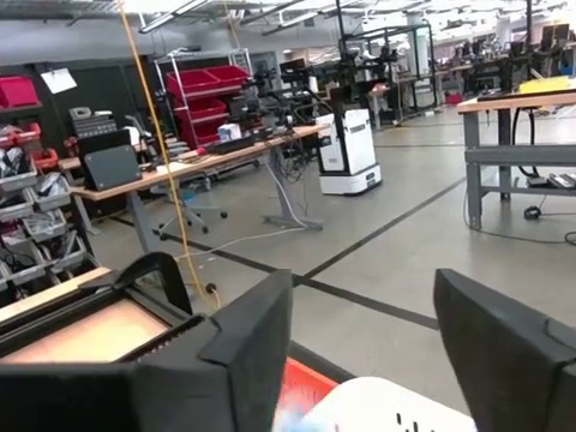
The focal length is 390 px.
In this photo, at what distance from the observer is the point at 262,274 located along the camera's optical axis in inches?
101.17

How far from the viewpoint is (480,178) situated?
2424 millimetres

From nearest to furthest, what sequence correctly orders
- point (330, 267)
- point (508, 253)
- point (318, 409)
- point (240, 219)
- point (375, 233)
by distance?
point (318, 409) → point (508, 253) → point (330, 267) → point (375, 233) → point (240, 219)

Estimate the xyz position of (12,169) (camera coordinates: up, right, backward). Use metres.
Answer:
(0.209, -1.238, -1.867)

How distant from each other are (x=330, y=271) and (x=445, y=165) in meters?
2.374

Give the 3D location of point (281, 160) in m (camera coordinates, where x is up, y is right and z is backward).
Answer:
(0.434, -0.042, -3.051)

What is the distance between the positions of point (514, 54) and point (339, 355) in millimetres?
2261

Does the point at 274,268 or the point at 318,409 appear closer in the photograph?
the point at 318,409

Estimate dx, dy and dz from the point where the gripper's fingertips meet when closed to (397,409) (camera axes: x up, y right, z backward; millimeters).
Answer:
(-90, 41, -104)

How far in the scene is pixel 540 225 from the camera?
7.687 feet

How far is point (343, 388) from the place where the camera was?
0.731ft

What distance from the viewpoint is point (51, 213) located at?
1961 mm

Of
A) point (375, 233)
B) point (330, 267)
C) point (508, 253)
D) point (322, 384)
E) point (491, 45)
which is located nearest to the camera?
point (322, 384)

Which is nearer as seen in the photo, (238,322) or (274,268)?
(238,322)

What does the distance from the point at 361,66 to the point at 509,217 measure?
204.7 cm

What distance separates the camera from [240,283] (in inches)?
98.65

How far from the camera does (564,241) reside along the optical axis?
2.073 metres

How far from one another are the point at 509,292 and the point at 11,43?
5.153m

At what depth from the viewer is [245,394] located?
0.066 meters

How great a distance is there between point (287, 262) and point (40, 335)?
2.154m

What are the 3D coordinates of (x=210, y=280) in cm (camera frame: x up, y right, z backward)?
(-43.1, -50.9, -265.7)

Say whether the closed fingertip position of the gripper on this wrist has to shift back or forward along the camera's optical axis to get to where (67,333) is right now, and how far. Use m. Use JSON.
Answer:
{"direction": "forward", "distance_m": 0.435}

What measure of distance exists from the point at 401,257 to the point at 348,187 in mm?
1461

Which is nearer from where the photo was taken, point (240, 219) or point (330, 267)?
point (330, 267)

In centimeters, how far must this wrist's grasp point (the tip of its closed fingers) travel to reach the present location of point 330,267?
237.2

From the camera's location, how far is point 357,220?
3111 millimetres

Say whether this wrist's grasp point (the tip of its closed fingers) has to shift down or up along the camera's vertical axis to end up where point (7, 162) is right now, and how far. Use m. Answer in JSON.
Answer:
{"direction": "up", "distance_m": 0.258}
